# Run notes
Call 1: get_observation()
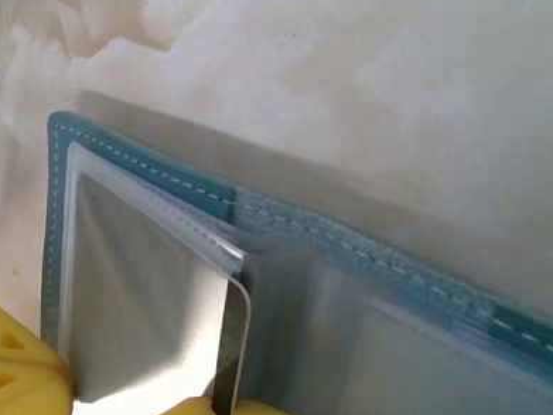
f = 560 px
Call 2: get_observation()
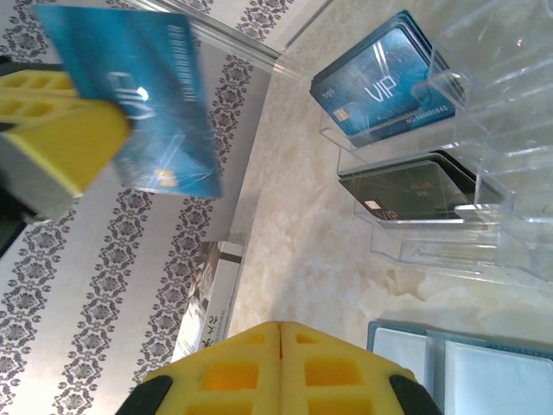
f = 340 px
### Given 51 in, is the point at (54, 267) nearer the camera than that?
yes

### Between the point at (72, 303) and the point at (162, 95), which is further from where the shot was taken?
the point at (72, 303)

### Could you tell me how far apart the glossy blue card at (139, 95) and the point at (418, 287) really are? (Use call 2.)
8.7 in

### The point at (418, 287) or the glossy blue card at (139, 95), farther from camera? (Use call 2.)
the point at (418, 287)

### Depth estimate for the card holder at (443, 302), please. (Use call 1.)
3.1 in

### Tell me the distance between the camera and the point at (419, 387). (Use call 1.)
3.3 in

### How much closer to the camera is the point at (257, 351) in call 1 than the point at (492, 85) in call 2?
2.4 in

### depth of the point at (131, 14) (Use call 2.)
4.2 in

